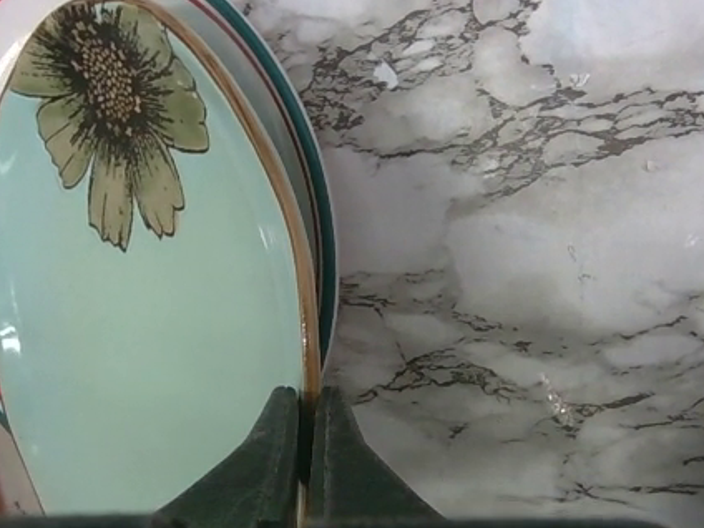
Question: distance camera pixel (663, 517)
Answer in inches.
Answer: Close to 7.2 inches.

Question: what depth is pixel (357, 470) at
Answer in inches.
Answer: I'd say 3.6 inches.

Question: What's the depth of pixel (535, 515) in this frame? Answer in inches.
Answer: Depth: 7.9 inches.

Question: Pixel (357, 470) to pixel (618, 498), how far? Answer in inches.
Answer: They're about 5.1 inches apart.

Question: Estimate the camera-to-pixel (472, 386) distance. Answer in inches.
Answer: Estimated at 8.0 inches.

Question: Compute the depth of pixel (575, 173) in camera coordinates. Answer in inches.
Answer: Looks like 7.1 inches.

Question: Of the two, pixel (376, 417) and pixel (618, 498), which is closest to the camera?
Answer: Pixel (618, 498), by the look of it.

